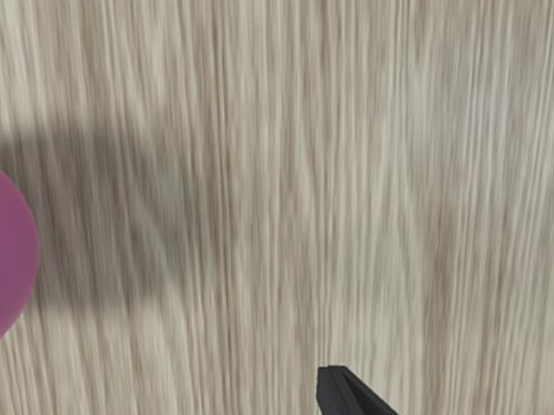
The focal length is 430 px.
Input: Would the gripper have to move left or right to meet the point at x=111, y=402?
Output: Left
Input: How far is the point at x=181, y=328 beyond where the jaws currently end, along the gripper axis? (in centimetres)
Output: About 6.8 cm
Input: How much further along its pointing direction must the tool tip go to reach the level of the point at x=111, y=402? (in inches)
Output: About 2.6 in
